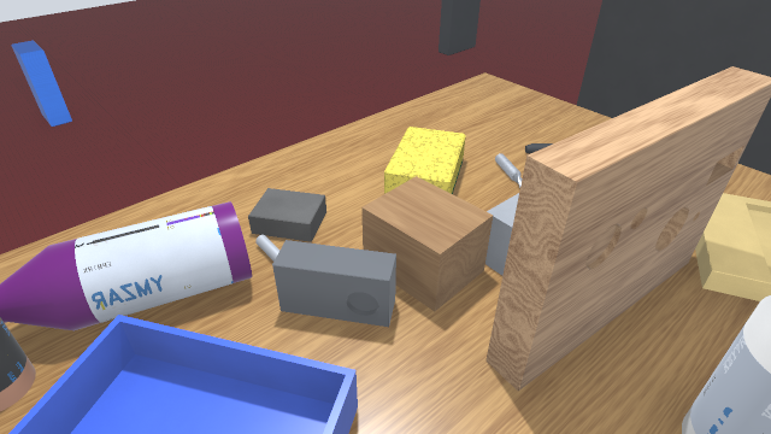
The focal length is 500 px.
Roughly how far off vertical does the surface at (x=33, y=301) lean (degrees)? 25
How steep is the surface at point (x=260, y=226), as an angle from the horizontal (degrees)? 90
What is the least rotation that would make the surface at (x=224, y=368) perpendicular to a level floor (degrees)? 0
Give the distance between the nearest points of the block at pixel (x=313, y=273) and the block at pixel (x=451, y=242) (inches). 0.5
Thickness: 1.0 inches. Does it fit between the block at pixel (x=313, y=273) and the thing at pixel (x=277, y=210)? Yes.
